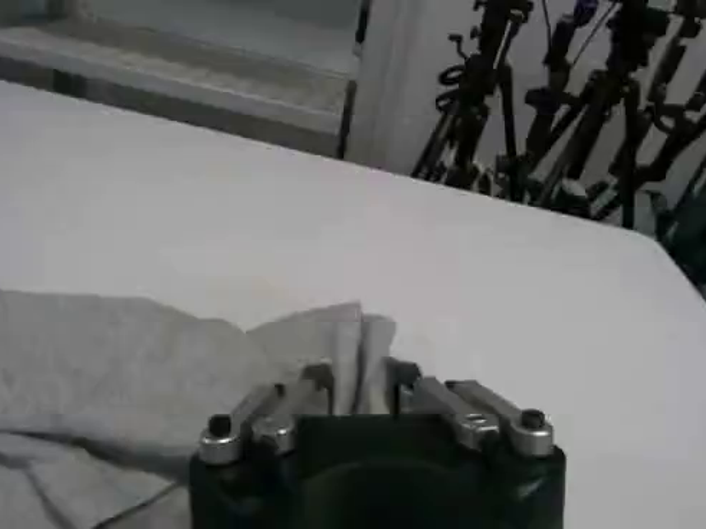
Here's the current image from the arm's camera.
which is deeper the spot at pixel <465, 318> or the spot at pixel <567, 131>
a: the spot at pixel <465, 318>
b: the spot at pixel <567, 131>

b

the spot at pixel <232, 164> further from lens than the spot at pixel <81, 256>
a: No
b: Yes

b

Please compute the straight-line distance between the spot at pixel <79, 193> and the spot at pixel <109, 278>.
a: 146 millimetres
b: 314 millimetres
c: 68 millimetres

a

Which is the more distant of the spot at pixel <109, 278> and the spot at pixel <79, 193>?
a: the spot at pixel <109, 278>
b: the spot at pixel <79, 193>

b

